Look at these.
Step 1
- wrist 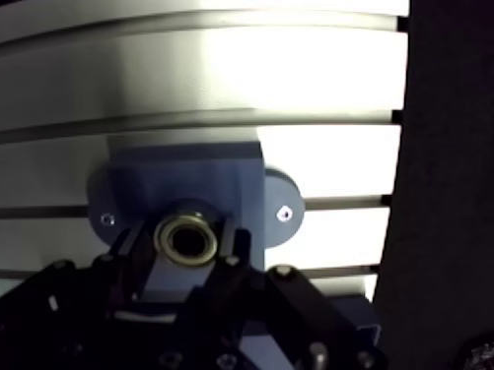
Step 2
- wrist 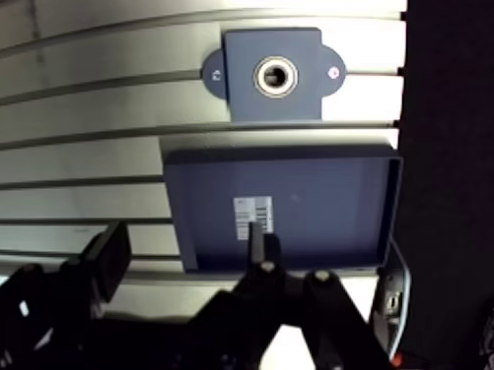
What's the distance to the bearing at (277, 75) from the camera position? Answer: About 289 millimeters.
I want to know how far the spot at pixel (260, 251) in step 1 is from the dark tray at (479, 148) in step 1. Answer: About 1333 millimeters.
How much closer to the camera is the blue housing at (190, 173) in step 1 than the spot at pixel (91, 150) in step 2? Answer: 179 millimeters.
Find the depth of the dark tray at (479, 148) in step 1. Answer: About 1201 millimeters.
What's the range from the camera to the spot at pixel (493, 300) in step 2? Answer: About 1722 millimeters.
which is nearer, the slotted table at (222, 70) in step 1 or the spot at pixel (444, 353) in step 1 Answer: The slotted table at (222, 70) in step 1.
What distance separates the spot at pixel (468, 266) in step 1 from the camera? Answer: About 1433 millimeters.
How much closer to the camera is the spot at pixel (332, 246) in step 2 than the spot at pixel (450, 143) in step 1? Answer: 806 millimeters.
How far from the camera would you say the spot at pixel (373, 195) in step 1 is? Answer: About 213 millimeters.
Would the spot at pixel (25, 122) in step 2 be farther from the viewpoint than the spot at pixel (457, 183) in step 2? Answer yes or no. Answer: No.
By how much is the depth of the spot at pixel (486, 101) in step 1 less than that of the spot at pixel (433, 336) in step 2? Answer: 742 millimeters.
